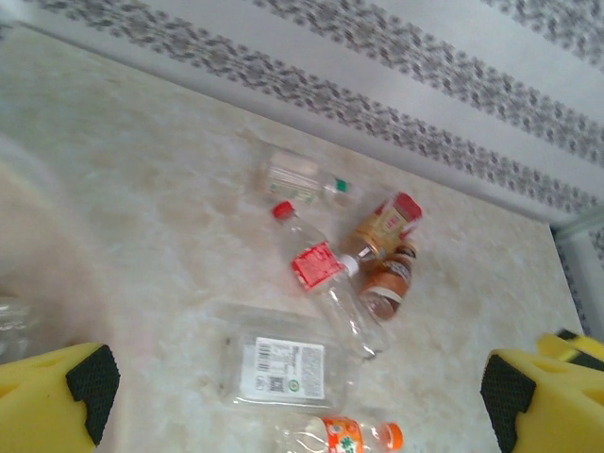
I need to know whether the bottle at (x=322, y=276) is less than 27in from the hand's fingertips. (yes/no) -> Yes
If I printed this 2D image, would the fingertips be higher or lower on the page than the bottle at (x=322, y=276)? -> Lower
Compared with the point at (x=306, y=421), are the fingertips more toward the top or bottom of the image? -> Top
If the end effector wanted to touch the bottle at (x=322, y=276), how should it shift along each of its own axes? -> 1.2in right, 7.6in down and 13.3in forward
